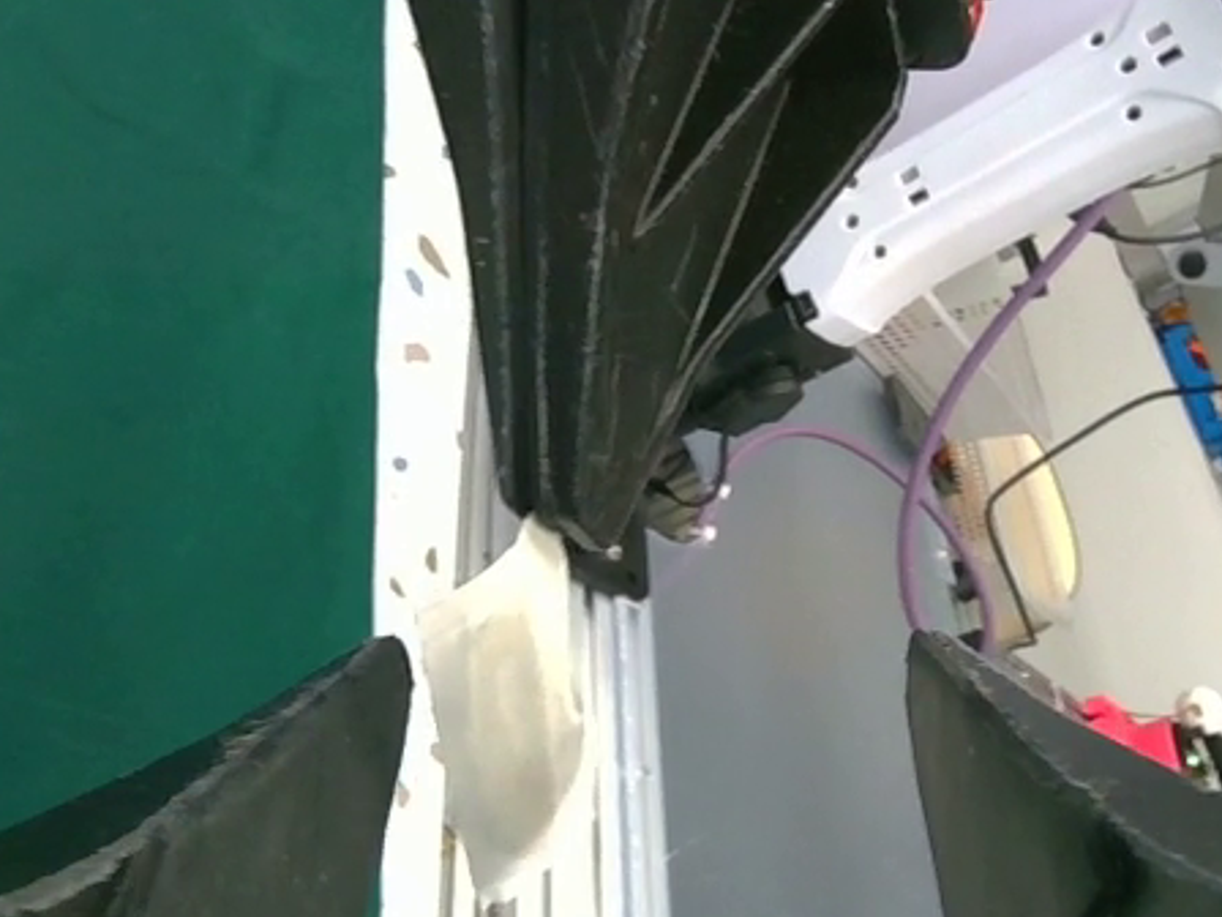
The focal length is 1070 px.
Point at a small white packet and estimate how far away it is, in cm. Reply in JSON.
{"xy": [497, 639], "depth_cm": 12.0}
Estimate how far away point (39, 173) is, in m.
0.344
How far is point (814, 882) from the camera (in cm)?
56.9
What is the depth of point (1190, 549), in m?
2.295
